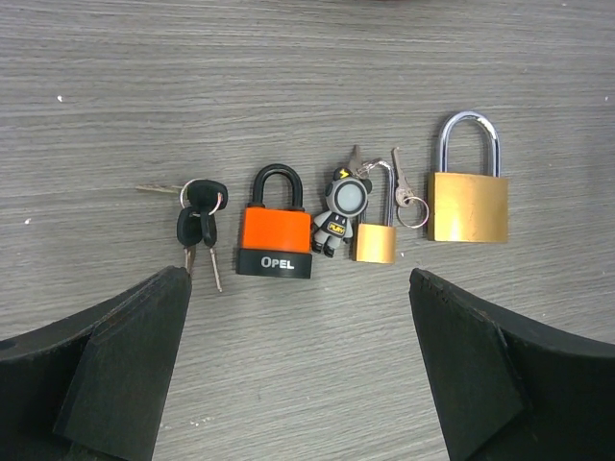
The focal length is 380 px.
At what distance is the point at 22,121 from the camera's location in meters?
0.210

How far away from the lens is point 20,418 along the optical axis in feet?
0.200

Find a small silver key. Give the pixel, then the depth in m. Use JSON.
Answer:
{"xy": [402, 180], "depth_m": 0.275}

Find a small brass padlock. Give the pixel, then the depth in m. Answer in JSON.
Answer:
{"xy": [374, 240], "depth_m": 0.256}

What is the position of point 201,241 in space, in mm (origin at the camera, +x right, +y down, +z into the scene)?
(-67, 6, 236)

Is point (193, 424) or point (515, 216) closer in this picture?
point (193, 424)

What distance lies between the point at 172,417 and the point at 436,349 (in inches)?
7.22

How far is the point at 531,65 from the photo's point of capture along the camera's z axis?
313mm

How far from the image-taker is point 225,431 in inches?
9.44

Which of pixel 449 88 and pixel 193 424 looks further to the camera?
pixel 449 88

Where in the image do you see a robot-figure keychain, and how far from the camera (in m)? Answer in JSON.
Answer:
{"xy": [339, 206], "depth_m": 0.244}

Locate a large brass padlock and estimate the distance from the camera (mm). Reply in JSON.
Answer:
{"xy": [468, 204], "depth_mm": 274}

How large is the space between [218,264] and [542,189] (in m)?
0.271

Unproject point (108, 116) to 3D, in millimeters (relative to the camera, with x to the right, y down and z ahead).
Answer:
(-119, -69, 222)

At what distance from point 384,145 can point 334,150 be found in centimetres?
3.9

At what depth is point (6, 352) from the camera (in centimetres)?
6.8

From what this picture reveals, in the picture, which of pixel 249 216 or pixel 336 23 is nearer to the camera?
pixel 249 216

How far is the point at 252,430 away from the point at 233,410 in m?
0.019

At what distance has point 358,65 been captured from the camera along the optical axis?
0.268m

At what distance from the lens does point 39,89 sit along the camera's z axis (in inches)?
8.36

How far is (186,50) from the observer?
23.5cm
